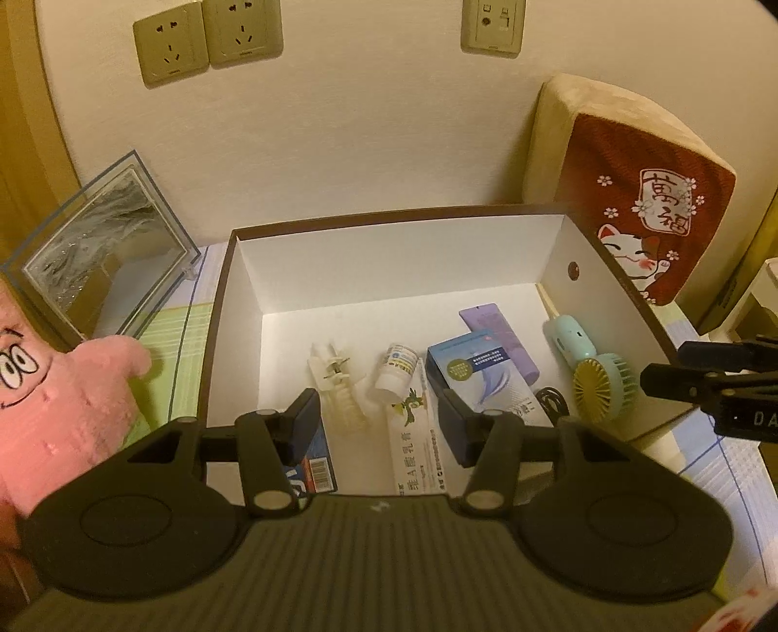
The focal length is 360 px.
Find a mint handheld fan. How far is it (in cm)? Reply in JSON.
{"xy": [589, 365], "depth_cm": 28.8}
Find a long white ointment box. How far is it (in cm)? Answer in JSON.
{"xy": [414, 438], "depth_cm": 27.4}
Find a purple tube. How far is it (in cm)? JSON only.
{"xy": [512, 347], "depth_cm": 33.1}
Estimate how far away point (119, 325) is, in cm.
33.5
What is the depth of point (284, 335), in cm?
37.0
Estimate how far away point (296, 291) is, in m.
0.371
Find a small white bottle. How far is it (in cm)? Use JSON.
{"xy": [397, 372], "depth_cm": 29.0}
